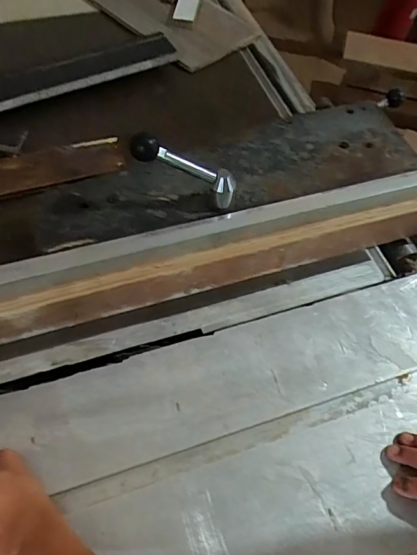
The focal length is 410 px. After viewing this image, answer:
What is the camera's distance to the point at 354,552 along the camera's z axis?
1.222ft

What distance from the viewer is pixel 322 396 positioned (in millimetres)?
444

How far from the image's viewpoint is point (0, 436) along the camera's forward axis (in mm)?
410

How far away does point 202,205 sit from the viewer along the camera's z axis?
1.677 feet

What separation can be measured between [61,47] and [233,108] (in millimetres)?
536

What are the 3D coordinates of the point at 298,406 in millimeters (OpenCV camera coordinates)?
(97, 138, 439)

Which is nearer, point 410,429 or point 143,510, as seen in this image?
point 143,510

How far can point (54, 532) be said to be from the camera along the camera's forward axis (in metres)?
0.326

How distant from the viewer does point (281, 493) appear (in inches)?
15.48

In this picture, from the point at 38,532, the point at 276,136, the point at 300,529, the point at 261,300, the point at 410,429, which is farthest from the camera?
the point at 276,136

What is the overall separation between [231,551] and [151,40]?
0.796 metres

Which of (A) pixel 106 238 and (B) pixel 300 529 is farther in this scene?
(A) pixel 106 238

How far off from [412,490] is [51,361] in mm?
389

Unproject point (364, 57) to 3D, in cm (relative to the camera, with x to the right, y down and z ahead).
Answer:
(63.4, -89.6, 167.0)

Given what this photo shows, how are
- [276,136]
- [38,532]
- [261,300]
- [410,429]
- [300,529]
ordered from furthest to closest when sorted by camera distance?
1. [276,136]
2. [261,300]
3. [410,429]
4. [300,529]
5. [38,532]

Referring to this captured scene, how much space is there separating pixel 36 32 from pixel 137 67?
416 mm

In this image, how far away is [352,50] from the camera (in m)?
1.647

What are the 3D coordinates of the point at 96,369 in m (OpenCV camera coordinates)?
(-0.123, 0.101, 0.449)

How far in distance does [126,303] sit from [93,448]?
15.6cm

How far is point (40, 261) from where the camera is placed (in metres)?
0.442

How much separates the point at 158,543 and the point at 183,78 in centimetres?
69.6

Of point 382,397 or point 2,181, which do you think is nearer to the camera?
point 382,397

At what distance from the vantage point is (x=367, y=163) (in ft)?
1.814
